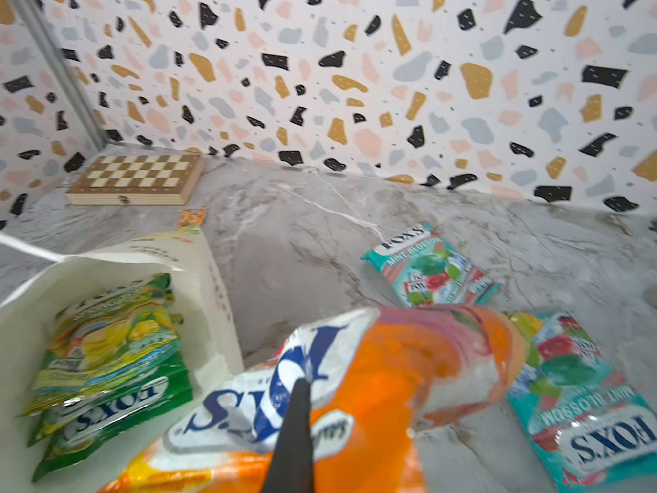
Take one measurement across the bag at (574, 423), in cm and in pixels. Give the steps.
True span ≈ 12.0 cm
Edges: (539, 458), (624, 376)
Span in pixels = √((624 − 539)² + (458 − 376)²) = 118 px
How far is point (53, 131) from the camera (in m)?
0.766
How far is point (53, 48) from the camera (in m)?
0.723
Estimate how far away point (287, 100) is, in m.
0.643
